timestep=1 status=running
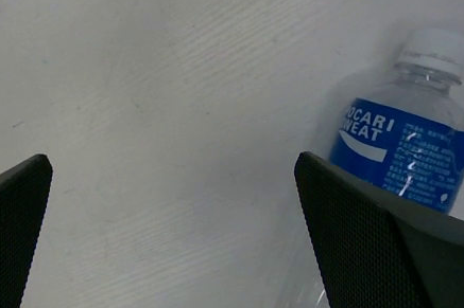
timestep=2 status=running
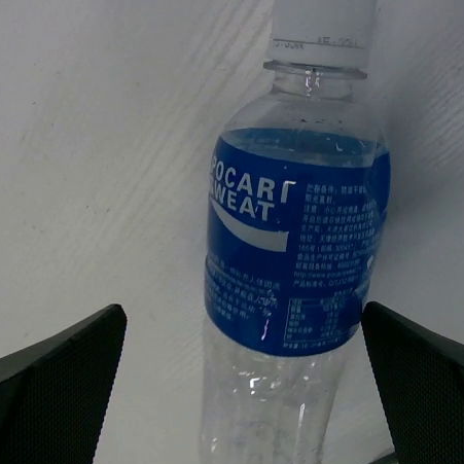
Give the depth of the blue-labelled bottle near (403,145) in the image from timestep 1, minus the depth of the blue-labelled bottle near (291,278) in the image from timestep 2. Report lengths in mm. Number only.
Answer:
68
